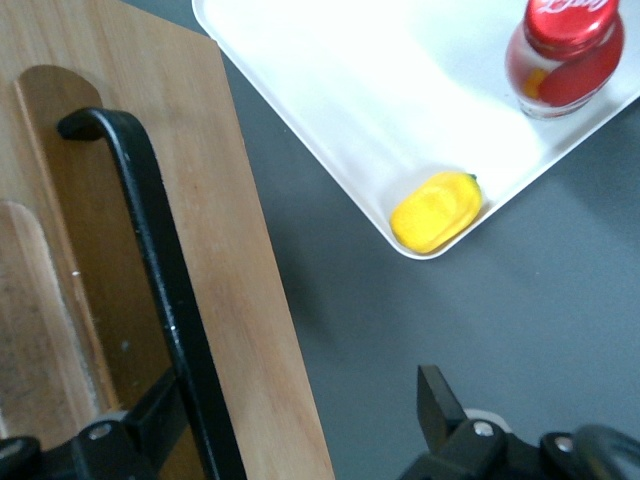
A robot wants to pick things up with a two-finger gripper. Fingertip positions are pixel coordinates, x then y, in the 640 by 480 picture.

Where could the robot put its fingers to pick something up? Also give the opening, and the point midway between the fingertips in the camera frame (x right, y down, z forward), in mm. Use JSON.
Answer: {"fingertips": [[413, 178], [465, 241]], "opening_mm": 71, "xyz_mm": [100, -27, 336]}

